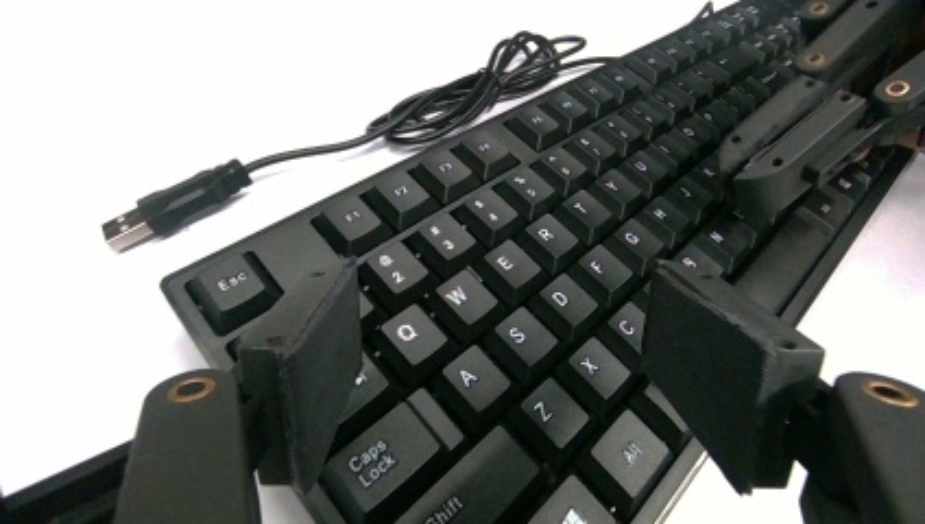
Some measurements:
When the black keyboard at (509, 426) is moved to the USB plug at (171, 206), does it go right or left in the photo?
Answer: left
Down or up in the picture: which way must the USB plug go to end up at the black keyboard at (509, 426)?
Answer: down
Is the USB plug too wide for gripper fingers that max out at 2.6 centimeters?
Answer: no
